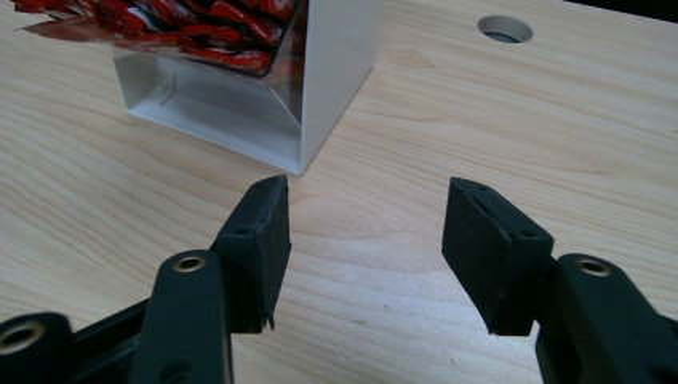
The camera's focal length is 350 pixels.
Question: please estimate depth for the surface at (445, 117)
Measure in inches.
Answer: 9.6 in.

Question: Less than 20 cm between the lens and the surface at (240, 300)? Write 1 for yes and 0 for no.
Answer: 1

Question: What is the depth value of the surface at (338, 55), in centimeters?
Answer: 19.6 cm.

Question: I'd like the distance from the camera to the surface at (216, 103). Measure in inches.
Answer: 9.7 in.

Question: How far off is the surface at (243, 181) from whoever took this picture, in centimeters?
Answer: 20.7 cm.

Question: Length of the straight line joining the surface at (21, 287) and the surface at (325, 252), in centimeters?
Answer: 14.8 cm.

